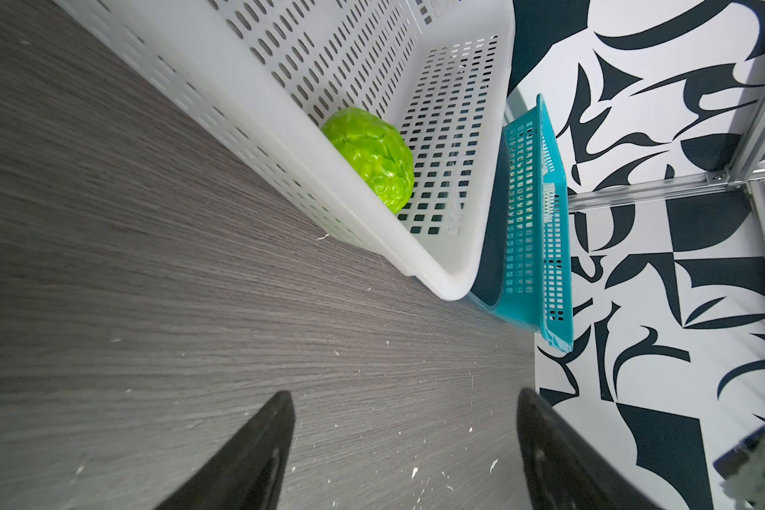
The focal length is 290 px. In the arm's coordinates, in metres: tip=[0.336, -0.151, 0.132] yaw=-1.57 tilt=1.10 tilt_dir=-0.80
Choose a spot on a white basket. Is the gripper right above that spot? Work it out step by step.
White basket: pixel (243, 60)
Where the gripper would land: (235, 366)
Error right in the image ≈ -0.056 m, after correcting for the viewing angle (in raw pixels, the point is right of the landing spot)
Error up in the image ≈ 0.089 m
Image right, in the arm's axes = (cos(yaw), sin(yaw)) = (cos(-1.57), sin(-1.57)) = (0.001, -1.000)
Image up, in the arm's axes = (-sin(yaw), cos(yaw)) = (1.000, 0.001)
Move = error right × image right + error up × image up = -0.056 × (0.001, -1.000) + 0.089 × (1.000, 0.001) = (0.089, 0.056) m
New position = tip + move = (0.336, -0.151) + (0.089, 0.056) = (0.425, -0.095) m
Distance to move = √(0.089² + 0.056²) = 0.105 m
Lined up (within 0.02 m)? 0.105 ≥ 0.02, so no
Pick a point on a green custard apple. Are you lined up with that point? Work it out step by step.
Green custard apple: pixel (365, 139)
Where the gripper would land: (235, 366)
Error right in the image ≈ 0.029 m
Error up in the image ≈ 0.122 m
Image right, in the arm's axes = (cos(yaw), sin(yaw)) = (cos(-1.57), sin(-1.57)) = (0.001, -1.000)
Image up, in the arm's axes = (-sin(yaw), cos(yaw)) = (1.000, 0.001)
Move = error right × image right + error up × image up = 0.029 × (0.001, -1.000) + 0.122 × (1.000, 0.001) = (0.122, -0.029) m
New position = tip + move = (0.336, -0.151) + (0.122, -0.029) = (0.458, -0.180) m
Distance to move = √(0.122² + (-0.029)²) = 0.125 m
Lined up (within 0.02 m)? 0.125 ≥ 0.02, so no
